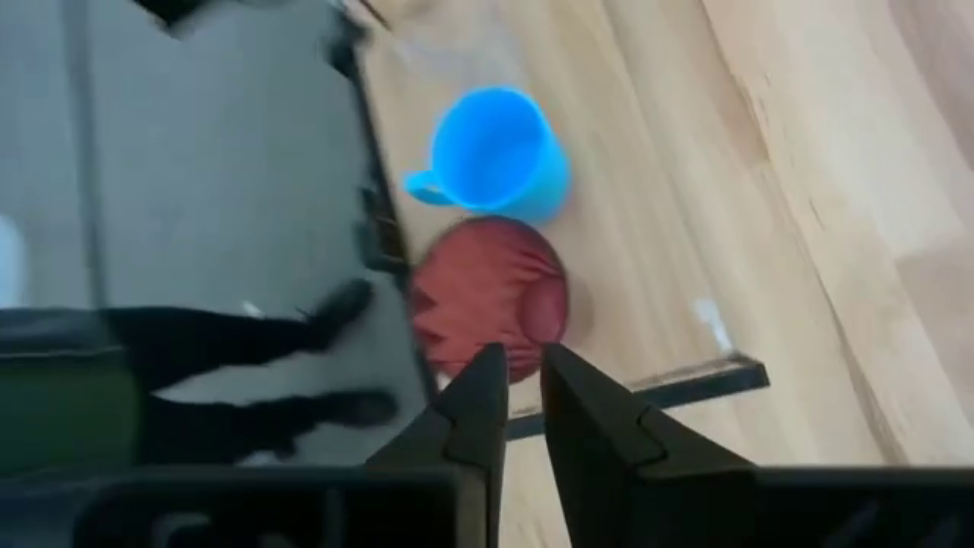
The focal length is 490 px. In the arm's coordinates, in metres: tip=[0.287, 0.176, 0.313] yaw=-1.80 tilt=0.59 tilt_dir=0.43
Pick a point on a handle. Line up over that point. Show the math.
Handle: at (420, 181)
Spot straight below the gripper: (641, 337)
Gap right in the picture ≈ -0.151 m
Gap up in the picture ≈ 0.117 m
Picture right, in the arm's axes = (cos(yaw), sin(yaw)) = (cos(-1.80), sin(-1.80)) = (-0.227, -0.974)
Picture up, in the arm's axes = (-sin(yaw), cos(yaw)) = (0.974, -0.227)
Move = gap right × picture right + gap up × picture up = -0.151 × (-0.227, -0.974) + 0.117 × (0.974, -0.227) = (0.148, 0.121) m
Goal = tip + move = (0.287, 0.176) + (0.148, 0.121) = (0.435, 0.297) m
Length of the move = √(0.148² + 0.121²) = 0.191 m
Lined up to begin with (within 0.02 m)? 0.191 ≥ 0.02, so no
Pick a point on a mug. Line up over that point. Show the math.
Mug: at (498, 160)
Spot straight below the gripper: (641, 337)
Gap right in the picture ≈ -0.107 m
Gap up in the picture ≈ 0.143 m
Picture right, in the arm's axes = (cos(yaw), sin(yaw)) = (cos(-1.80), sin(-1.80)) = (-0.227, -0.974)
Picture up, in the arm's axes = (-sin(yaw), cos(yaw)) = (0.974, -0.227)
Move = gap right × picture right + gap up × picture up = -0.107 × (-0.227, -0.974) + 0.143 × (0.974, -0.227) = (0.164, 0.072) m
Goal = tip + move = (0.287, 0.176) + (0.164, 0.072) = (0.451, 0.248) m
Length of the move = √(0.164² + 0.072²) = 0.179 m
Lined up to begin with (within 0.02 m)? 0.179 ≥ 0.02, so no
